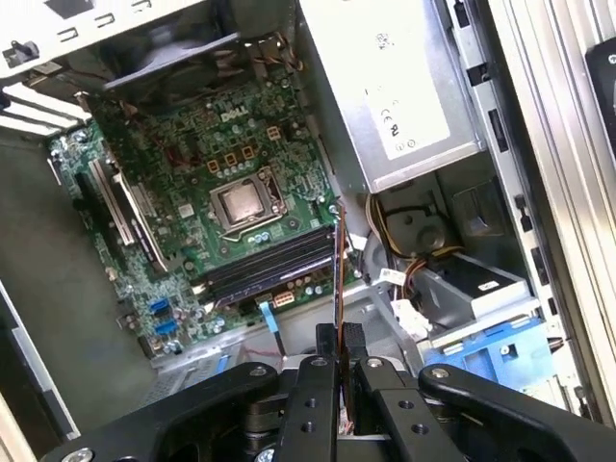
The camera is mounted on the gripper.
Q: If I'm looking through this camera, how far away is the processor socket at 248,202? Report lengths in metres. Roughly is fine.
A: 0.38 m.
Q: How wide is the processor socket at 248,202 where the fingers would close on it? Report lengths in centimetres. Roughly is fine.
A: 7 cm.
